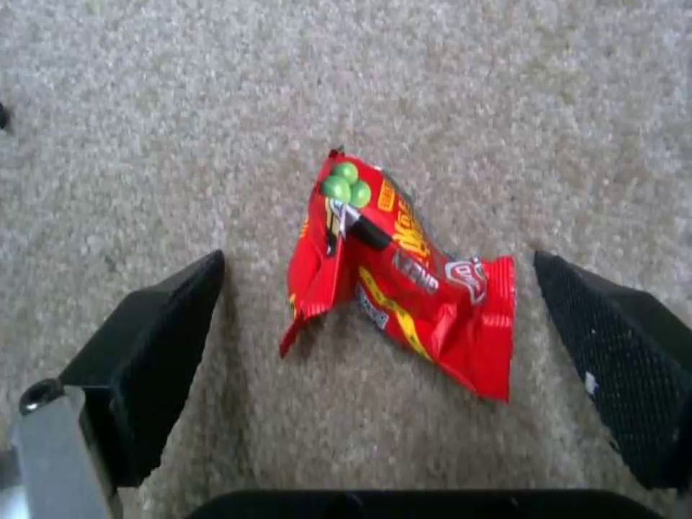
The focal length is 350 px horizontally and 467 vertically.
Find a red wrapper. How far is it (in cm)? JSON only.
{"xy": [363, 247], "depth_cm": 10.5}
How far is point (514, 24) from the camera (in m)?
0.154
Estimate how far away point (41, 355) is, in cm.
12.4
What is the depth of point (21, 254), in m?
0.134
